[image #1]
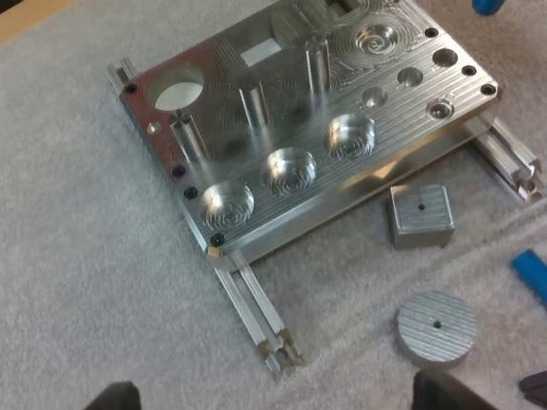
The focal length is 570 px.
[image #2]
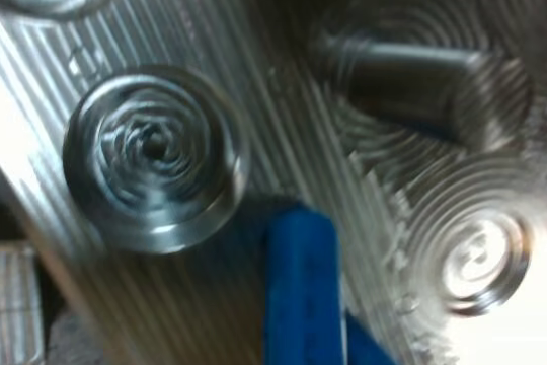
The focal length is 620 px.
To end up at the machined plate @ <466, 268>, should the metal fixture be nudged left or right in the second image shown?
Right.
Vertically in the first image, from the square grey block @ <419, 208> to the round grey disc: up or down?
Down.
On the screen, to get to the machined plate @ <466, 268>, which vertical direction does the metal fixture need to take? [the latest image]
Down.
